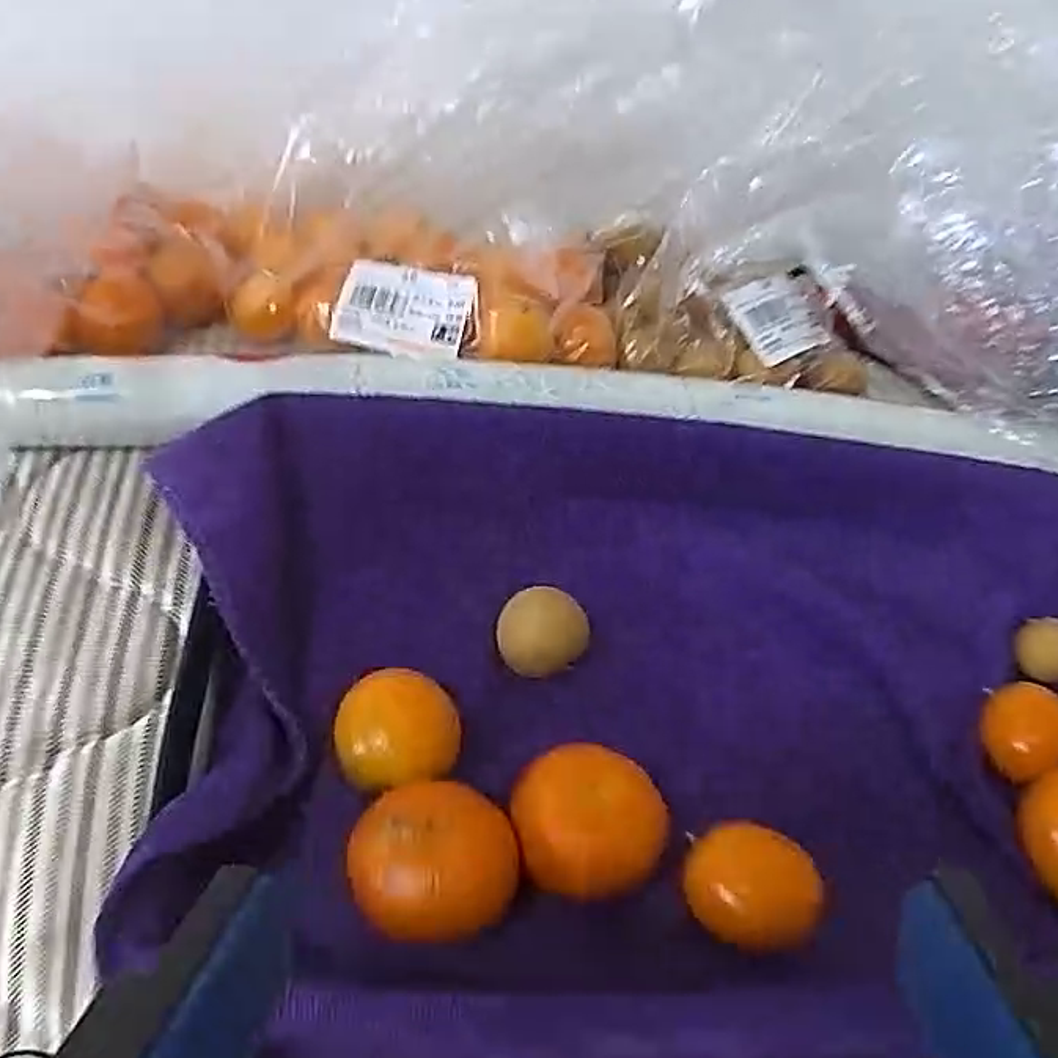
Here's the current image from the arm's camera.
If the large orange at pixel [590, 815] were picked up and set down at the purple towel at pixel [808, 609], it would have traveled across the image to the right.
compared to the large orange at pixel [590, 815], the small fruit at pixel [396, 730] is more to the left in this shot.
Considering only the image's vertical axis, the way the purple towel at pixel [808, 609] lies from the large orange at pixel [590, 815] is up.
